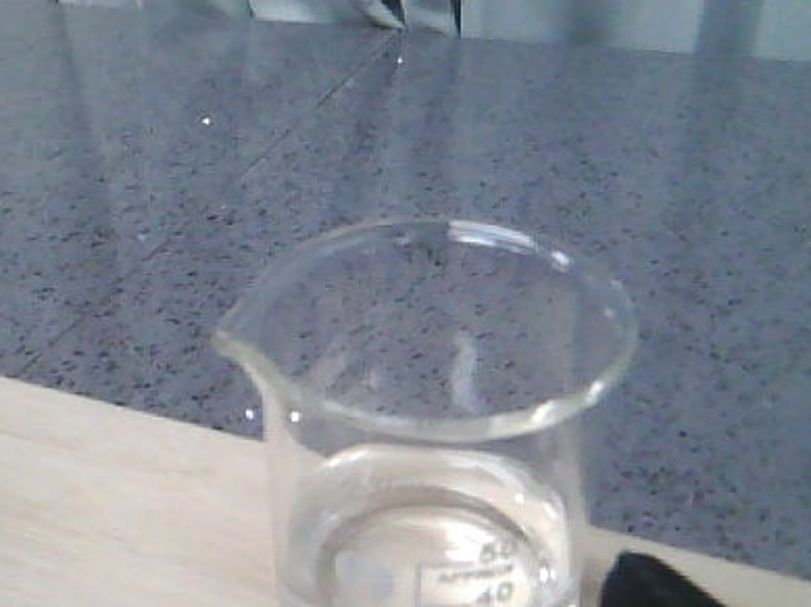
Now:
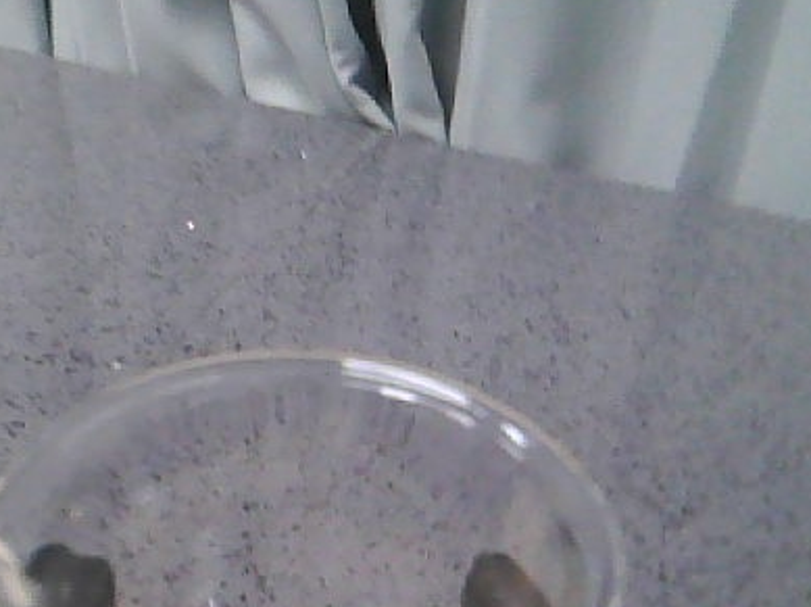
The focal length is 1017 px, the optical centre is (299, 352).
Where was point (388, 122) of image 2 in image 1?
[398, 22]
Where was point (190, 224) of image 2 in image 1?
[206, 120]
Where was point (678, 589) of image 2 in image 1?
[732, 363]
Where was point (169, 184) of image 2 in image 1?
[182, 91]
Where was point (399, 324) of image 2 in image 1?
[422, 181]
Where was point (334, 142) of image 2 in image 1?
[345, 43]
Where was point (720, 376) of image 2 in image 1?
[757, 194]
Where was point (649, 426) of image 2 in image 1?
[687, 240]
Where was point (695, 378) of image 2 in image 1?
[731, 197]
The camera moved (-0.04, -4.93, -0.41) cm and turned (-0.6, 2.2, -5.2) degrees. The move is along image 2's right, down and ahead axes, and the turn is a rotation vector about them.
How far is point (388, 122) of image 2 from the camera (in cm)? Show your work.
Match in image 1: (398, 22)
Lens distortion: small
Without the rotation = (398, 22) rotated by (0.6, -2.2, 5.2) degrees = (389, 20)
Parallax in y = 20 - 122 = -102 px
Pixels from centre = 20 - 352 = -332 px
Depth = (focal length * move down - pixels from centre * move ahead) / parallax = (1017 * (-4.93) - (-332) * (-0.41)) / (-102) = (-5013.81 - 136.12) / (-102) = -5149.93 / (-102) = 50.5 cm
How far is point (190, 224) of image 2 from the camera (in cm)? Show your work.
Match in image 1: (206, 120)
Lens distortion: small
Without the rotation = (206, 120) rotated by (0.6, -2.2, 5.2) degrees = (188, 99)
Parallax in y = 99 - 224 = -125 px
Pixels from centre = 99 - 352 = -253 px
Depth = (focal length * move down - pixels from centre * move ahead) / parallax = (1017 * (-4.93) - (-253) * (-0.41)) / (-125) = (-5013.81 - 103.73) / (-125) = -5117.54 / (-125) = 40.9 cm
